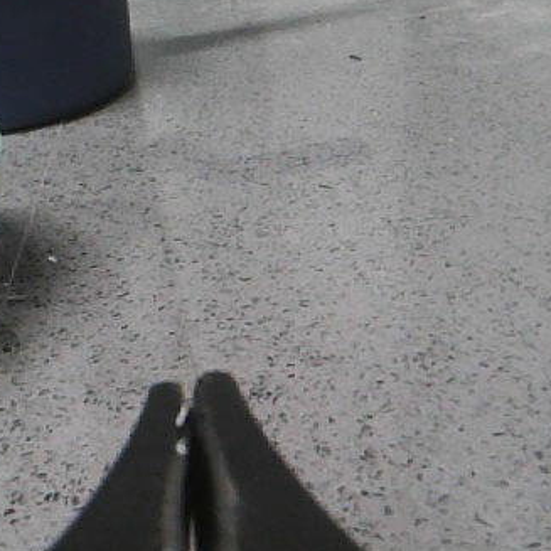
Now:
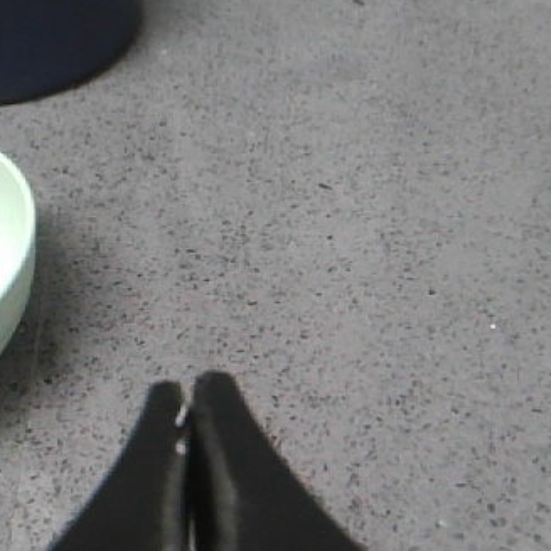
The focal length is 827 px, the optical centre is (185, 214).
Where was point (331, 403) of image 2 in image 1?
[336, 362]
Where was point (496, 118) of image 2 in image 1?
[505, 132]
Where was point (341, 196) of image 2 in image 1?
[343, 193]
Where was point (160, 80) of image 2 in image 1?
[153, 115]
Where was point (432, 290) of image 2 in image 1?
[448, 264]
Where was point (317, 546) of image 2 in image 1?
on the gripper
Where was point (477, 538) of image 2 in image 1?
[524, 485]
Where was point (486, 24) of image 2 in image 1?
[486, 69]
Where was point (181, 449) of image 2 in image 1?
on the gripper
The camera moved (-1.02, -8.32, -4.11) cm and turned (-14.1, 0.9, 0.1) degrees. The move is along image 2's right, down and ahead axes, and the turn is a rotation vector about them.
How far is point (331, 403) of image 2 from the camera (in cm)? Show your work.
Match in image 1: (336, 362)
Lens distortion: small
With the camera's turn undone = (336, 362) rotated by (14.1, -0.9, -0.1) degrees = (321, 156)
Shift in y = 156 - 403 = -247 px
Pixels from centre = 156 - 214 = -58 px
Depth = (focal length · move down - pixels from centre · move ahead) / shift = (827 · (-8.32) - (-58) · (-4.11)) / (-247) = (-6880.64 - 238.38) / (-247) = -7119.02 / (-247) = 28.8 cm
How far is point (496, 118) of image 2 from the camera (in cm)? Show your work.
Match in image 1: (505, 132)
Lens distortion: small
With the camera's turn undone = (505, 132) rotated by (14.1, -0.9, -0.1) degrees = (508, -83)
Shift in y = -83 - 118 = -201 px
Pixels from centre = -83 - 214 = -297 px
Depth = (focal length · move down - pixels from centre · move ahead) / shift = (827 · (-8.32) - (-297) · (-4.11)) / (-201) = (-6880.64 - 1220.67) / (-201) = -8101.31 / (-201) = 40.3 cm
